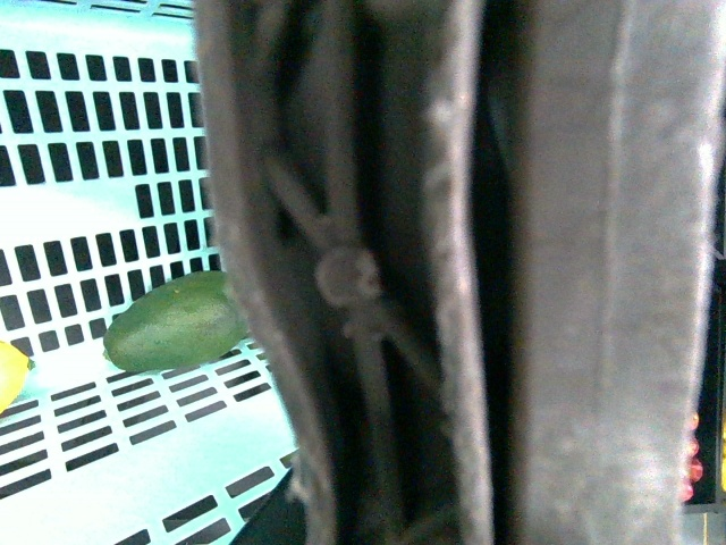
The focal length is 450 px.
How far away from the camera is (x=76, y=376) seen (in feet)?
0.932

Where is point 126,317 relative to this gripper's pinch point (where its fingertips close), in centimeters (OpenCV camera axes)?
(-15.7, 0.3, 18.2)

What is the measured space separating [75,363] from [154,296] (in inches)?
2.52

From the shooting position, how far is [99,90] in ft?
0.817

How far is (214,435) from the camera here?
0.240 meters

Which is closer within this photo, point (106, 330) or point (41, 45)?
point (41, 45)

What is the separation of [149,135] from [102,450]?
180 mm

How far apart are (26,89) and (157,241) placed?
0.340ft

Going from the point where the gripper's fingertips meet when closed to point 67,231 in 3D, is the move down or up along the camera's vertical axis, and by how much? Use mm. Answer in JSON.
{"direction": "up", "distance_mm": 49}

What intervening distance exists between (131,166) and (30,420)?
0.157m

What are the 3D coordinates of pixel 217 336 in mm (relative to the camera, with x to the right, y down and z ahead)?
(-91, 36, 285)

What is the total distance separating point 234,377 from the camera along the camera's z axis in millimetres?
278

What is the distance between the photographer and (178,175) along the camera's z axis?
0.289 m

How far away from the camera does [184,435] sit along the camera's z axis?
0.239m

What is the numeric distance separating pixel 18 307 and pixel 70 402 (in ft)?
0.205

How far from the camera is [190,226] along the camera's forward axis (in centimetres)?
30.2

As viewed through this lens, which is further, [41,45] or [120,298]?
[120,298]

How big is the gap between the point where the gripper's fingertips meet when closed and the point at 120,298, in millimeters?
248

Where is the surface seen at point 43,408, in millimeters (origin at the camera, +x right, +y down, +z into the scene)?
(-187, 76, 263)

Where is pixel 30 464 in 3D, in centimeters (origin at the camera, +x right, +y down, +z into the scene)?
(-16.5, 9.2, 22.2)

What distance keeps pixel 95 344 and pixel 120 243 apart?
0.220 feet

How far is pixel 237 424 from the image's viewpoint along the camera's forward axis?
9.72 inches

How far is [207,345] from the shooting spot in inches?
11.17
